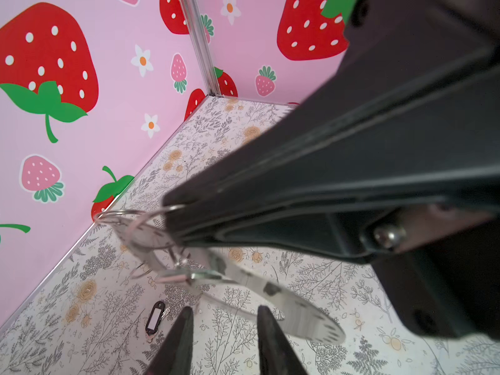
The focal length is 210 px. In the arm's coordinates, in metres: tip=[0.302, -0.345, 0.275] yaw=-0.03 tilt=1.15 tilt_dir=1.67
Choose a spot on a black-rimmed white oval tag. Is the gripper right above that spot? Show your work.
Black-rimmed white oval tag: pixel (154, 319)
Going straight down, the gripper lands at: (275, 354)
Offset right in the image ~ -0.196 m
Offset up in the image ~ 0.048 m
Image right, in the arm's axes = (cos(yaw), sin(yaw)) = (cos(-0.03), sin(-0.03)) = (1.000, -0.030)
Image up, in the arm's axes = (-sin(yaw), cos(yaw)) = (0.030, 1.000)
Move = offset right * image right + offset up * image up = -0.196 * (1.000, -0.030) + 0.048 * (0.030, 1.000) = (-0.195, 0.054) m
New position = tip + move = (0.302, -0.345) + (-0.195, 0.054) = (0.107, -0.291) m
Distance to move = sqrt((-0.195)**2 + 0.054**2) = 0.202 m
Lined up (within 0.02 m)? 0.202 >= 0.02, so no
